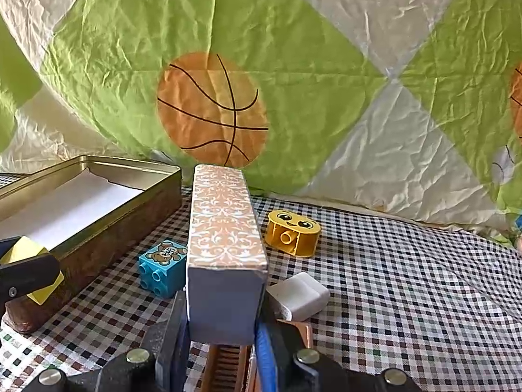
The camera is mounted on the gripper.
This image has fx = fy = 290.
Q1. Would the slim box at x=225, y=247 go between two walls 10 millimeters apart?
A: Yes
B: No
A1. B: No

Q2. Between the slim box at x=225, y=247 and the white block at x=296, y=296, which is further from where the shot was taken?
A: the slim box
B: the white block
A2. B: the white block

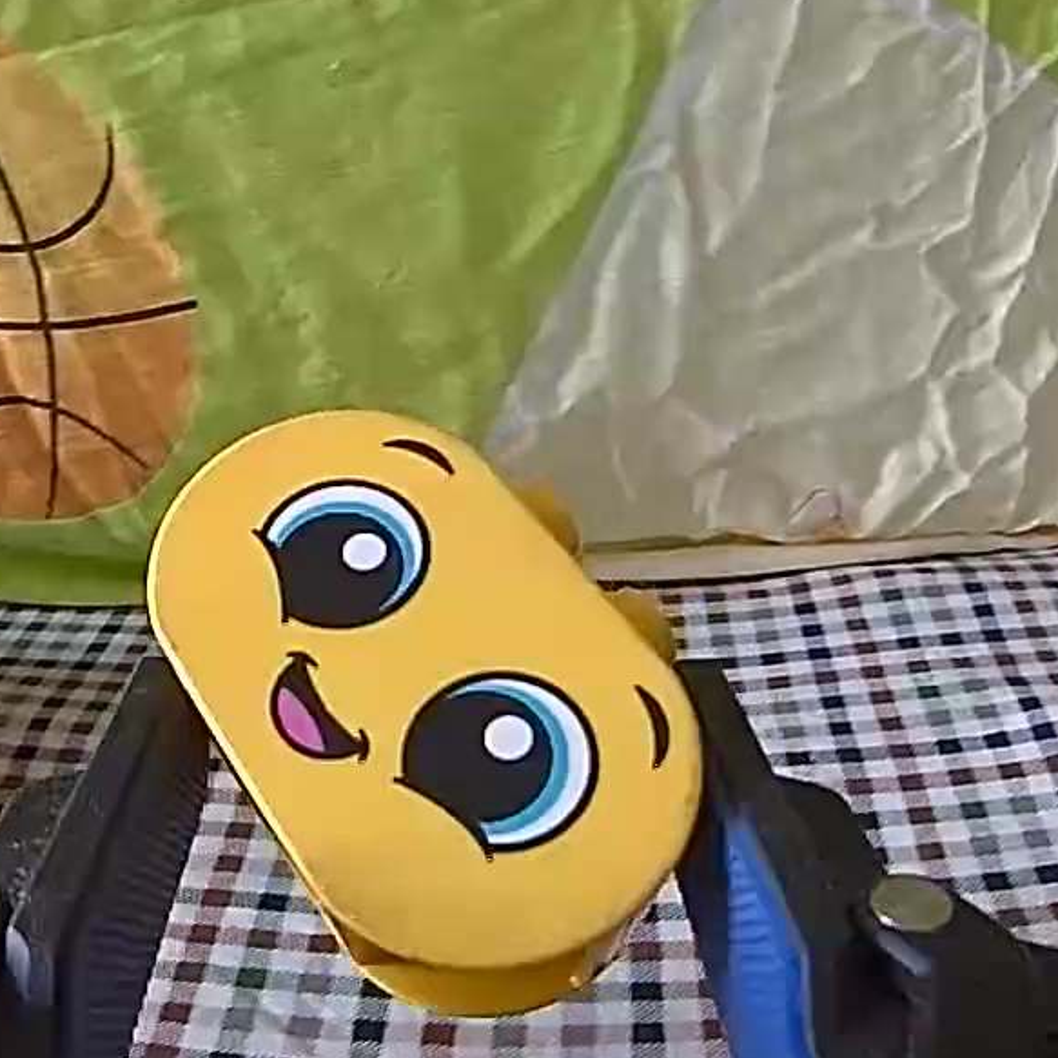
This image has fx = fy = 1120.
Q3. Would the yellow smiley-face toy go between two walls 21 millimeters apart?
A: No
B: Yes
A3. A: No

